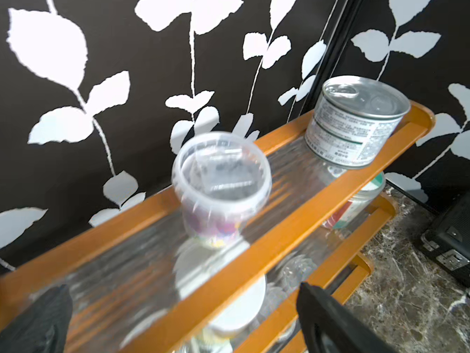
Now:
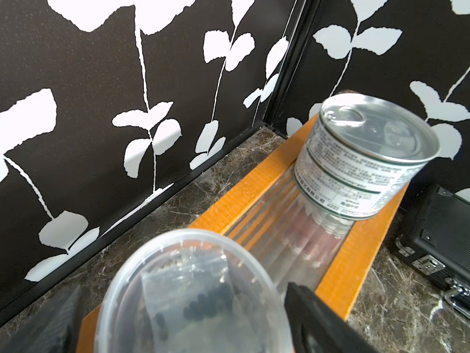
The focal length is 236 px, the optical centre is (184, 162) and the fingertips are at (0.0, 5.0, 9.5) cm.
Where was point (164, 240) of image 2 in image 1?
[206, 136]
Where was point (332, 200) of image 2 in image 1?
[328, 151]
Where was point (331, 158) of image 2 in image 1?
[327, 118]
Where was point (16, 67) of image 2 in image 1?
[110, 54]
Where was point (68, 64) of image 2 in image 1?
[141, 54]
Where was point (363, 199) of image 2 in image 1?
[350, 149]
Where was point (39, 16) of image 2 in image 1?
[128, 19]
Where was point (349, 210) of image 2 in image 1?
[341, 159]
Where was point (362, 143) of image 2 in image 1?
[349, 105]
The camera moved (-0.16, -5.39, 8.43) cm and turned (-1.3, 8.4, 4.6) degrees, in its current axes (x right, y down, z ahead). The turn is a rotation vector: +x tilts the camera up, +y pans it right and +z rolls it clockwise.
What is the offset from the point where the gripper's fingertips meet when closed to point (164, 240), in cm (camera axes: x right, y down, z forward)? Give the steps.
Same point in image 1: (206, 136)
Lens distortion: small, but non-square pixels can throw off triangulation
Depth by eye: about 9.8 cm
Right of the camera: about -0.9 cm
Down from the camera: about 3.0 cm
From the fingertips = (right, down, depth) - fingertips = (-0.9, 3.0, 9.8) - (0.0, 5.0, 9.5) = (-0.9, -2.0, 0.3) cm
Would closing now pinch that exact spot? maybe
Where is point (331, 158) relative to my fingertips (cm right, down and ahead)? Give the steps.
Same point in image 1: (327, 118)
Lens distortion: small
With the camera's turn undone = (327, 118) rotated by (1.3, -8.4, -4.6) degrees = (280, 107)
Parallax in x = 280 - 331 = -51 px
Pixels from centre = 280 - 184 = 96 px
Depth = (focal length * move right - pixels from centre * move ahead) / parallax = (236 * (-0.16) - 96 * 8.43) / (-51) = (-37.76 - 809.28) / (-51) = -847.04 / (-51) = 16.6 cm
Right of the camera = (x - centre x) * depth / focal length = (331 - 184) * 16.6 / 236 = 10.3 cm
Down from the camera = (y - centre y) * depth / focal length = (158 - 162) * 16.6 / 236 = -0.3 cm
From the fingertips = (right, down, depth) - fingertips = (10.3, -0.3, 16.6) - (0.0, 5.0, 9.5) = (10.3, -5.3, 7.1) cm
Would closing now pinch that exact spot? no
